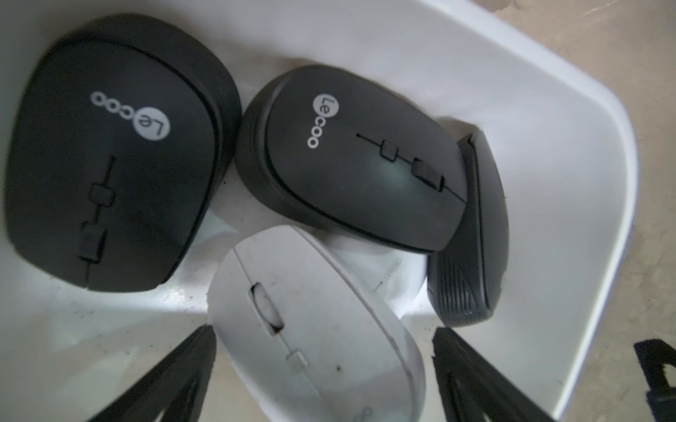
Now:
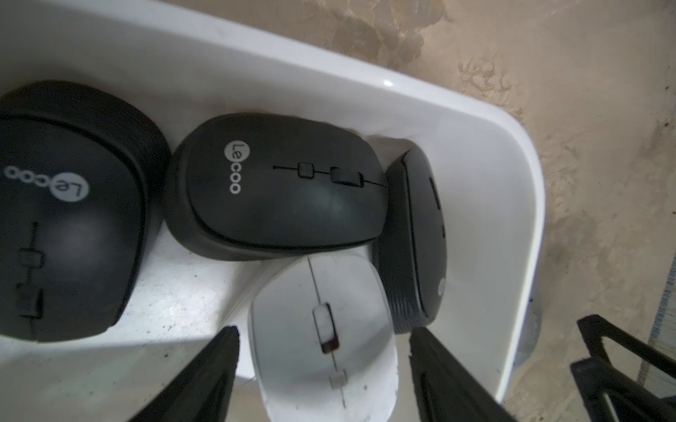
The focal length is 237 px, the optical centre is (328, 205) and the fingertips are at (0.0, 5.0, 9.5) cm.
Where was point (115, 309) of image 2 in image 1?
[169, 265]
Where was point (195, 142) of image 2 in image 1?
[285, 85]
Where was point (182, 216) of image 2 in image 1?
[254, 157]
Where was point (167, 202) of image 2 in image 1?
[241, 148]
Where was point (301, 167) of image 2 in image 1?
[385, 146]
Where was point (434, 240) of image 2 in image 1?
[500, 230]
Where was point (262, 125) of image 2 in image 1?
[353, 85]
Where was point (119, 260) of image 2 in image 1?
[183, 212]
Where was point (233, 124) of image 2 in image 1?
[325, 76]
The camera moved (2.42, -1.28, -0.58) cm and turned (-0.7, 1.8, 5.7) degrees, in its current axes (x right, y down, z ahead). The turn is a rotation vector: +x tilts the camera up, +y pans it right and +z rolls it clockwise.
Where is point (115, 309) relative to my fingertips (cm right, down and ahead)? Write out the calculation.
Match in image 1: (169, 265)
Lens distortion: small
Corrected for the turn = (169, 265) rotated by (0.7, -1.8, -5.7) degrees = (165, 279)
Disparity in x = 165 - 115 = 50 px
Pixels from centre = 165 - 328 = -163 px
Depth = (focal length × move right - pixels from centre × move ahead) / disparity = (237 × 2.42 - (-163) × (-0.58)) / 50 = (573.54 - 94.54) / 50 = 479 / 50 = 9.6 cm
Right of the camera ≈ -8.6 cm
Down from the camera ≈ 4.0 cm
Offset = (right, down, depth) - fingertips = (-8.6, 4.0, 9.6) - (0.0, 5.0, 9.5) = (-8.6, -1.0, 0.1) cm
Is that point where the fingertips would close? no
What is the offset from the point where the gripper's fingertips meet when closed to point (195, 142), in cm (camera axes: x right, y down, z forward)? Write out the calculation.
Match in image 1: (285, 85)
Lens distortion: small
Corrected for the turn = (285, 85) rotated by (0.7, -1.8, -5.7) degrees = (265, 86)
Disparity in x = 265 - 195 = 70 px
Pixels from centre = 265 - 328 = -63 px
Depth = (focal length × move right - pixels from centre × move ahead) / disparity = (237 × 2.42 - (-63) × (-0.58)) / 70 = (573.54 - 36.54) / 70 = 537 / 70 = 7.7 cm
Right of the camera = (x - centre x) × depth / focal length = (195 - 328) × 7.7 / 237 = -4.3 cm
Down from the camera = (y - centre y) × depth / focal length = (142 - 205) × 7.7 / 237 = -2.0 cm
Offset = (right, down, depth) - fingertips = (-4.3, -2.0, 7.7) - (0.0, 5.0, 9.5) = (-4.3, -7.0, -1.8) cm
Is that point where the fingertips would close? no
